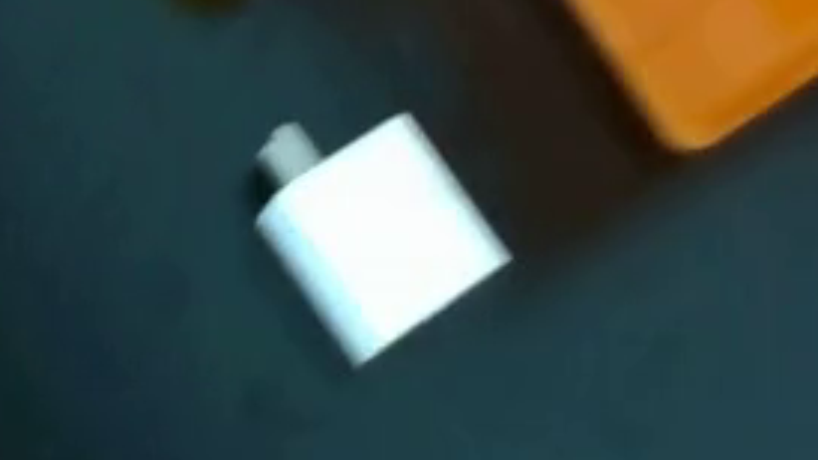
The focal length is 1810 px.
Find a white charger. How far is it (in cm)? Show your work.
Location: (377, 228)
Edge pixels: (289, 270), (442, 161)
Size in the image = √((442 - 289)² + (270 - 161)²) = 188 px
True size ≈ 5.3 cm
Depth = focal length × true size / size in the image = 1810 × 5.3 / 188 = 51.0 cm
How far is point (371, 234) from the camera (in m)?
0.498
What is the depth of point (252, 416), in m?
0.502
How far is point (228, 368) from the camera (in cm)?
50.3
